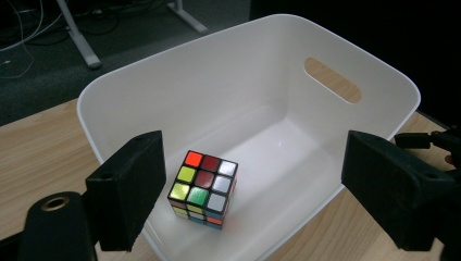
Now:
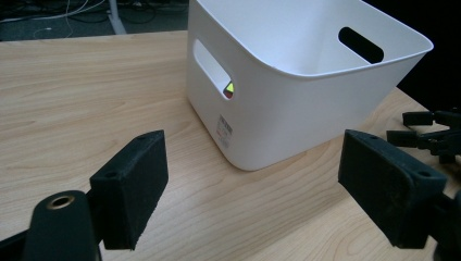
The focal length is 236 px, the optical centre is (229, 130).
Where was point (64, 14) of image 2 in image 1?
[20, 41]
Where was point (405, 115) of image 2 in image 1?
[397, 138]
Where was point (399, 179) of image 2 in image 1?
on the gripper
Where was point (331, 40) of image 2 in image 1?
[297, 73]
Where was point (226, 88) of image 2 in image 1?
[169, 195]
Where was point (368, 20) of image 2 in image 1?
[334, 52]
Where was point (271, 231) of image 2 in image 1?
out of view
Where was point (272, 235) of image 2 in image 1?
out of view
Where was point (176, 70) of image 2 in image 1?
hidden
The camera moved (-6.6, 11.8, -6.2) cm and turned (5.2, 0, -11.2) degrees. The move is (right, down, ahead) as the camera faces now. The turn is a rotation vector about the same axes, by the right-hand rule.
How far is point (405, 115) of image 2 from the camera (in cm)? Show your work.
In image 1: (397, 138)
Lens distortion: small
Without the rotation = (397, 138) rotated by (-5.2, 0, 11.2) degrees = (392, 192)
Parallax in y = 192 − 115 = 77 px
Pixels from centre = 192 − 130 = 62 px
Depth = (focal length × move down − pixels from centre × move ahead) ÷ parallax = (236 × 11.8 − 62 × (-6.2)) ÷ 77 = (2784.8 − (-384.4)) ÷ 77 = 3169.2 ÷ 77 = 41.2 cm
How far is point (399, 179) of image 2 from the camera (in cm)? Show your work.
In image 1: it moves with the camera, so can't triangulate
Estimated depth ≈ 6.8 cm
